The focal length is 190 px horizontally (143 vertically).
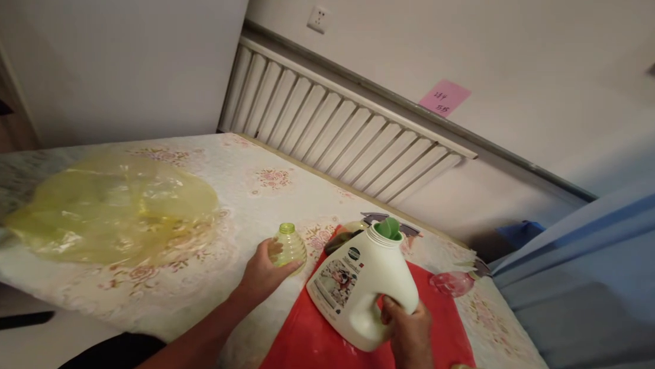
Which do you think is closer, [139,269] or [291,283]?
[139,269]

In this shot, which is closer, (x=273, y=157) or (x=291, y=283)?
(x=291, y=283)

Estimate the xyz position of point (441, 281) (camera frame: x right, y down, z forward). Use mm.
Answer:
(382, 430, 617)

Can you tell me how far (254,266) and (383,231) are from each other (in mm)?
228

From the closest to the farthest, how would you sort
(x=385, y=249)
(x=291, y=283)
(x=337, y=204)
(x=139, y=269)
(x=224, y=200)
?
(x=385, y=249) < (x=139, y=269) < (x=291, y=283) < (x=224, y=200) < (x=337, y=204)

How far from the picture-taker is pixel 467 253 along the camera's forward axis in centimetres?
98.9

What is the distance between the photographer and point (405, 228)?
51.7 centimetres

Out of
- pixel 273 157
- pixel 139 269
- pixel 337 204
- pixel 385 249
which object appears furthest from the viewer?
pixel 273 157

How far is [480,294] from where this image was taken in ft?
2.30

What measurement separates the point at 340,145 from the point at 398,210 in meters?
0.59

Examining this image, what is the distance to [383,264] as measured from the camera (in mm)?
293

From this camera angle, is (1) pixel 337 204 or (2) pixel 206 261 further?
(1) pixel 337 204

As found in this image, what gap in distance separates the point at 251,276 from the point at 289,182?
0.55 metres

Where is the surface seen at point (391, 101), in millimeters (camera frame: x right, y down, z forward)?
(272, -468, 830)

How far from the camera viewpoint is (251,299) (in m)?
0.27

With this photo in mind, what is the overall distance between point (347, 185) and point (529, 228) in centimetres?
91.8

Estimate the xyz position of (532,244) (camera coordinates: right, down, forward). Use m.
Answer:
(0.859, 0.334, 0.784)

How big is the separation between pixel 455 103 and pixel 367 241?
882mm

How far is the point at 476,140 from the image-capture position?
0.82 metres

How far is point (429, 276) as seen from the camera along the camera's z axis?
2.134 ft

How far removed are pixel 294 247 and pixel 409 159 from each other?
2.678 ft

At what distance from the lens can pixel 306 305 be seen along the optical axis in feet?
1.26

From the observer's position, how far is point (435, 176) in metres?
0.95
